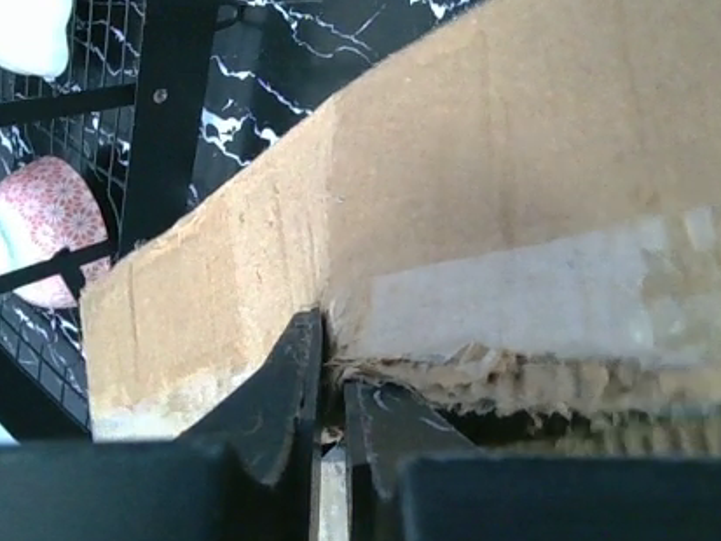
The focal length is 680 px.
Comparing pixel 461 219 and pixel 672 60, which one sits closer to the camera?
pixel 672 60

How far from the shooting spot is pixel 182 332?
7.37 inches

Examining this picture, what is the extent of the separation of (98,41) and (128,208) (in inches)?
6.13

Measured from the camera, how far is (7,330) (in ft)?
2.168

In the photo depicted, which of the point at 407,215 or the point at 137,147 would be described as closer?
the point at 407,215

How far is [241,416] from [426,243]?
0.046m

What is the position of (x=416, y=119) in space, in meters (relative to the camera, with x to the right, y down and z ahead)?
(0.010, -0.026, 0.116)

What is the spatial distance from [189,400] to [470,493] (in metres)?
0.160

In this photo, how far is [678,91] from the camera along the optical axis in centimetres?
8.4

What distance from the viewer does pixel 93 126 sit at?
0.498 meters

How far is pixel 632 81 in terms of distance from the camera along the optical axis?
88mm

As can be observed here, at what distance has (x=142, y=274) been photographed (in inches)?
8.23

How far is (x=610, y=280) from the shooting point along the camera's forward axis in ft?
0.294

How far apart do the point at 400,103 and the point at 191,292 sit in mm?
91

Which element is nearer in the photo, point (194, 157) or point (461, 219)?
point (461, 219)

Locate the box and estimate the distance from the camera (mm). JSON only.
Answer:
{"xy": [625, 109], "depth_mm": 89}

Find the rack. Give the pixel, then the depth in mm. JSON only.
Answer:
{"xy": [163, 74], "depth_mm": 355}

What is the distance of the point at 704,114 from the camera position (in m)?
0.082

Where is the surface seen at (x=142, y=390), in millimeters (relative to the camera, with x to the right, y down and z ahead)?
(-66, 36, 205)
